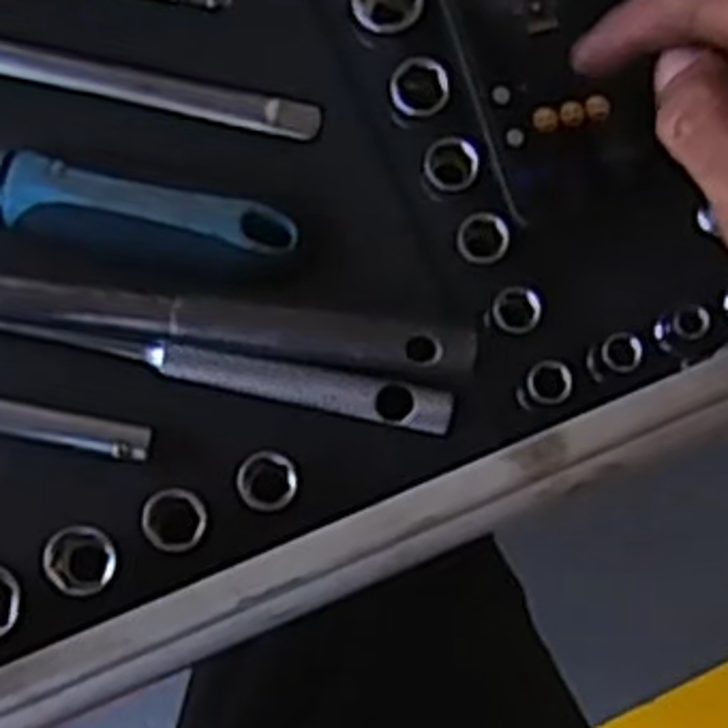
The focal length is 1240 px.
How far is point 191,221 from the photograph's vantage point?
409 mm

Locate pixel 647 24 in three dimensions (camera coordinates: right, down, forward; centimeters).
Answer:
(8.3, -9.7, 38.6)

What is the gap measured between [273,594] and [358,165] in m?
0.152

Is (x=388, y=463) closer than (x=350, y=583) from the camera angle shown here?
No

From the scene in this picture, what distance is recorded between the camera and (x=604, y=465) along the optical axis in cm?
38.8

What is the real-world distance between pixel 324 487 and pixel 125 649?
0.273 feet

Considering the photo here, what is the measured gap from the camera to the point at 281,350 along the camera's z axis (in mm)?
406

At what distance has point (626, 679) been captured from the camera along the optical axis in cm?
123.4

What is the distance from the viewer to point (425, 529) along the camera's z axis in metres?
0.375

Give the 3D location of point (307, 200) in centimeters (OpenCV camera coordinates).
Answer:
(-1.9, -5.3, 43.2)

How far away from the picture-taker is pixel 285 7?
444 mm

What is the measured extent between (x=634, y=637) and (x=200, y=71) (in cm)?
93.1

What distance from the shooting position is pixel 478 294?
425 mm

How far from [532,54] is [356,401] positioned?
0.128 m

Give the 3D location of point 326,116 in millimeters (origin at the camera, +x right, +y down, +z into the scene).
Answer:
(-13, -81, 437)

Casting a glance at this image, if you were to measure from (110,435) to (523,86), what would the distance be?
0.582 ft

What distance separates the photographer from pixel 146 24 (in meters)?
0.443

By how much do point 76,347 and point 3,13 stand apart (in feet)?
0.387

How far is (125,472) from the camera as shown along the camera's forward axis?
0.394m
